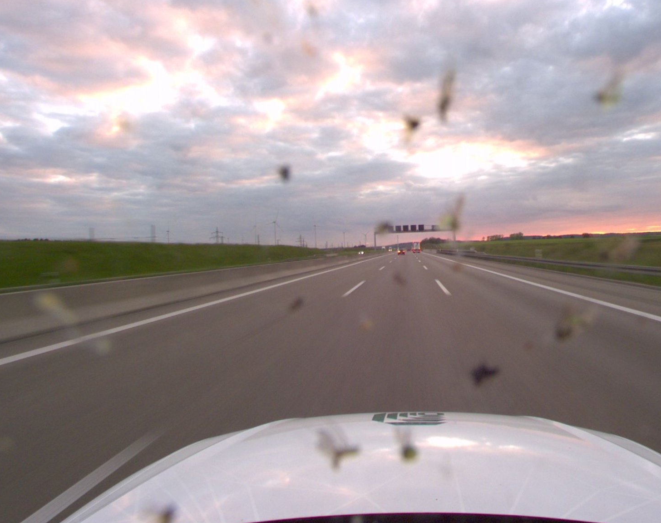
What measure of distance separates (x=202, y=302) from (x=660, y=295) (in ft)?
44.1

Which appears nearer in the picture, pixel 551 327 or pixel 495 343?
pixel 495 343

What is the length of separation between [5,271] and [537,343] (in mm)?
39785

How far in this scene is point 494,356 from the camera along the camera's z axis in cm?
586

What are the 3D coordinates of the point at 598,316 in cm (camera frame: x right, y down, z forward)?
(572, 117, 861)

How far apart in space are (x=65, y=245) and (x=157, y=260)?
10.8 metres

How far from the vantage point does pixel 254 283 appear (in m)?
20.5

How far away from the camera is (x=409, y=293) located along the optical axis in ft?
48.2

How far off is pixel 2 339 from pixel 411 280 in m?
15.0

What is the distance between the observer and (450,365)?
5495 mm

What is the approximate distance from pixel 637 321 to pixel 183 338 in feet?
28.1

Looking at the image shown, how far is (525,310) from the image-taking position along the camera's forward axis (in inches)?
389

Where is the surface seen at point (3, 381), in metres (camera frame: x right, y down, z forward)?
(-3.79, 1.38, 6.03)

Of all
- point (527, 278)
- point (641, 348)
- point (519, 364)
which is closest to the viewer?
point (519, 364)

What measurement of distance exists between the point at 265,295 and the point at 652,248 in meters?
18.4

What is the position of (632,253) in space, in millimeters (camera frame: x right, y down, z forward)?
(15864, -382, 20830)

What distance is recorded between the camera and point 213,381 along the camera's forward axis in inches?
215

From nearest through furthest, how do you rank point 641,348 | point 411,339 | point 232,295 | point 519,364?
point 519,364, point 641,348, point 411,339, point 232,295

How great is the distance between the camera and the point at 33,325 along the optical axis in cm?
923

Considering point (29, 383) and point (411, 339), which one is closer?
point (29, 383)

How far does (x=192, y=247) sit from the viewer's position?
70.4 metres

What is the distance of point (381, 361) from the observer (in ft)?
19.8

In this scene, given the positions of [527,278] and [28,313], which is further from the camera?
[527,278]
